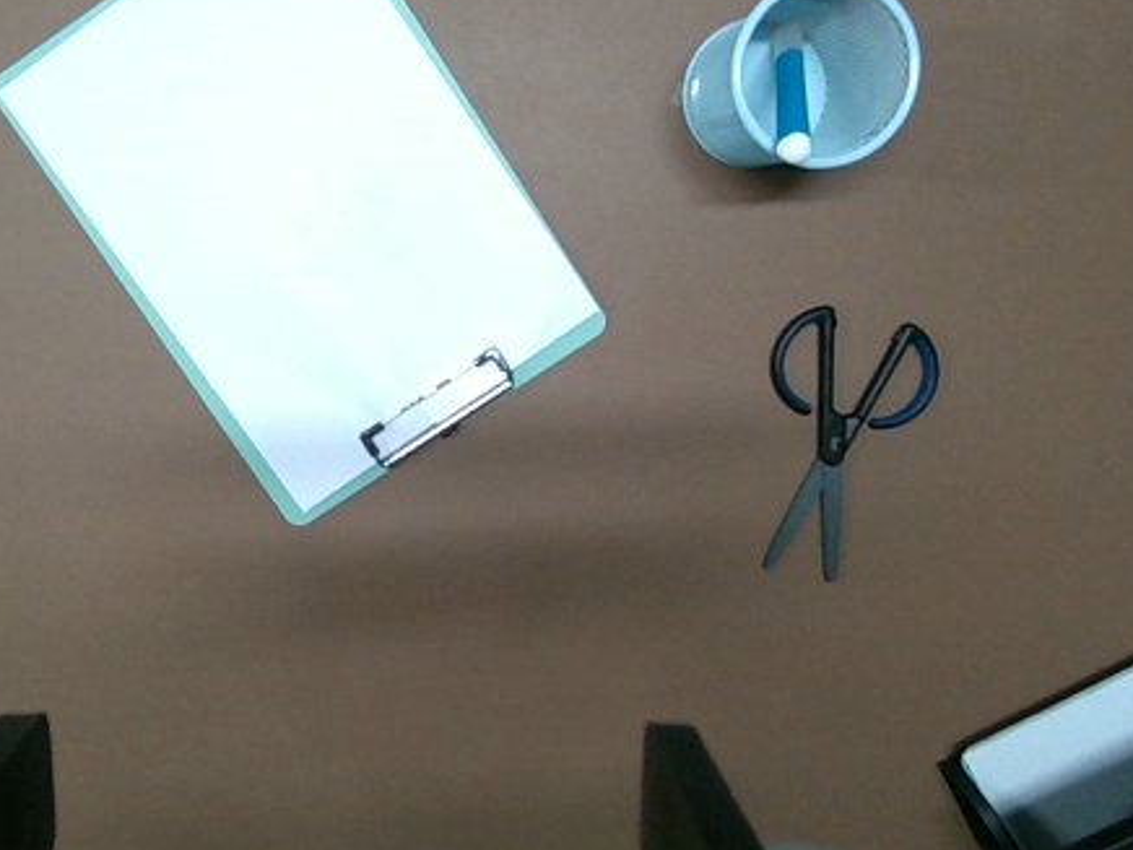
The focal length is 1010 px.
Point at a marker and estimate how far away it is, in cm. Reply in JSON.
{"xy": [793, 144], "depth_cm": 45.6}
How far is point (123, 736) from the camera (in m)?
0.617
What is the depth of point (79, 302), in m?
0.581
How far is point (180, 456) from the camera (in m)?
0.593
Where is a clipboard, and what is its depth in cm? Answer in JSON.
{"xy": [255, 131], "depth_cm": 56.6}
